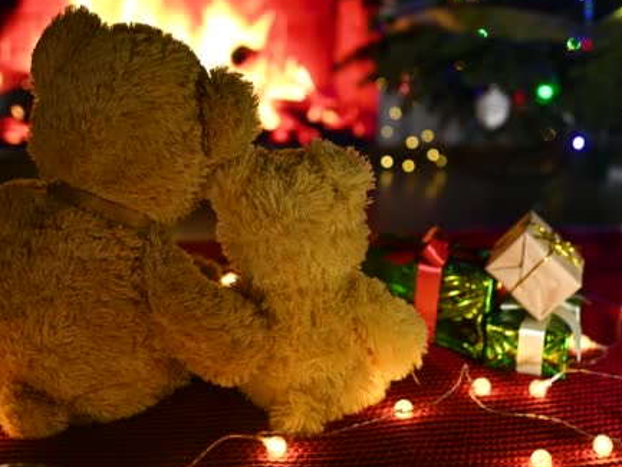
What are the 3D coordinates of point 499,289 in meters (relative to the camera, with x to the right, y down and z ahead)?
(0.25, 0.08, 1.13)

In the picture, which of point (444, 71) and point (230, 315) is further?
point (444, 71)

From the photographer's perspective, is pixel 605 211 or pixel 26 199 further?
pixel 605 211

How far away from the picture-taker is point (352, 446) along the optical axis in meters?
0.89

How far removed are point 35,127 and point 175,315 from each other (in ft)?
0.81

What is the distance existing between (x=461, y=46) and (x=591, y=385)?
3.44ft

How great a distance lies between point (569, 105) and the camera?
1.84 metres

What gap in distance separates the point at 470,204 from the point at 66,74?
5.07ft

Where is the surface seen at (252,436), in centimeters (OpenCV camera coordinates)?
(-6, 22, 88)

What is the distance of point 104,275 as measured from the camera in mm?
864

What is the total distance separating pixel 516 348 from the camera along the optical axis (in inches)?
42.5

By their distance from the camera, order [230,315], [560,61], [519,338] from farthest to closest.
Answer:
[560,61] → [519,338] → [230,315]

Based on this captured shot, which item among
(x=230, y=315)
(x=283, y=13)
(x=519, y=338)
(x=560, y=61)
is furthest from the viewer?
(x=283, y=13)

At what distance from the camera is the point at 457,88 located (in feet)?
7.00

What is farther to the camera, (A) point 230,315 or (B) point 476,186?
(B) point 476,186

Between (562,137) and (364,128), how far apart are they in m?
0.71

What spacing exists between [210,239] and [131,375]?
86 centimetres

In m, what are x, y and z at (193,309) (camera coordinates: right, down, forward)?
(-0.12, 0.08, 0.83)

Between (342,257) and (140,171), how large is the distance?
23 cm

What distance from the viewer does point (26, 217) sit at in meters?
0.88

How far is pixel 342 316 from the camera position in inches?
35.6

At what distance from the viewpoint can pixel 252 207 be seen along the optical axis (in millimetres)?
839

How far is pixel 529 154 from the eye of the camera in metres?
2.74
